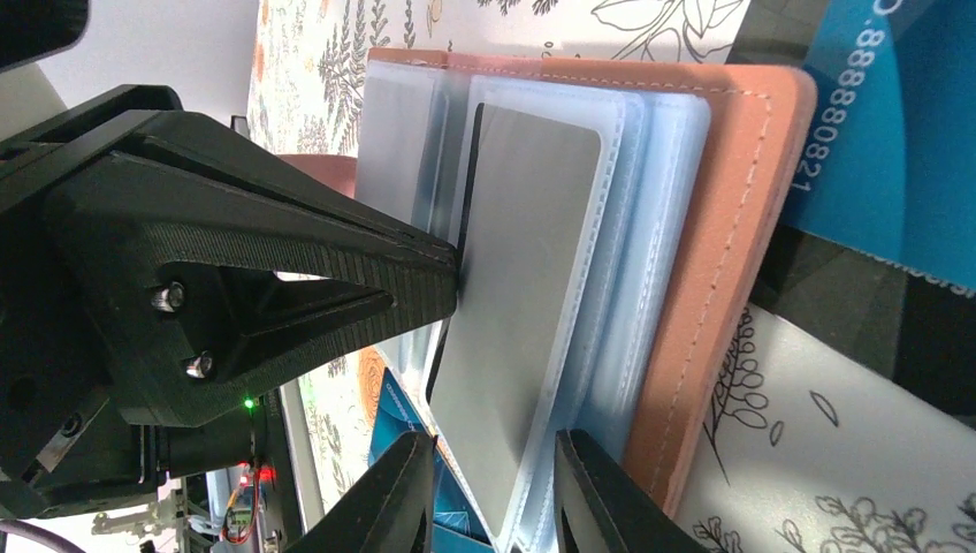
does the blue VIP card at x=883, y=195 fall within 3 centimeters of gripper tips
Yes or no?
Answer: No.
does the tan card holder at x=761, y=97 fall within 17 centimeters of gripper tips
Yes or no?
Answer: Yes.
